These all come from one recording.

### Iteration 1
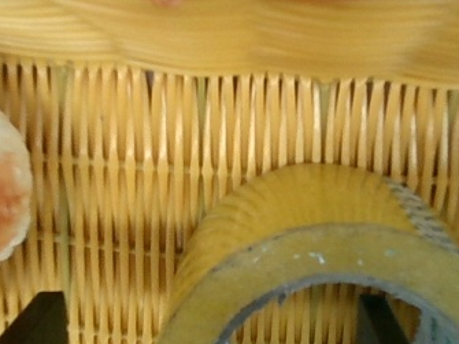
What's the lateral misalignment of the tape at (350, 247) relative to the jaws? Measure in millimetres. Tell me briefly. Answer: About 38 mm right.

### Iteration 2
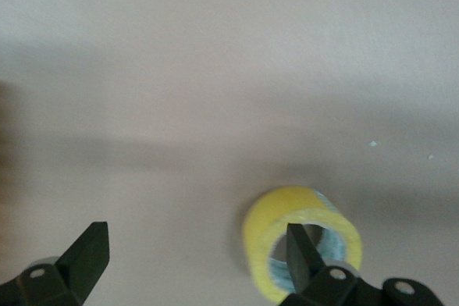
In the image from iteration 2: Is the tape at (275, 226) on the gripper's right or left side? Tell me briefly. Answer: From what I can see, right.
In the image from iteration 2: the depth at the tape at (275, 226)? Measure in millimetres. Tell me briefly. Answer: Roughly 270 mm.
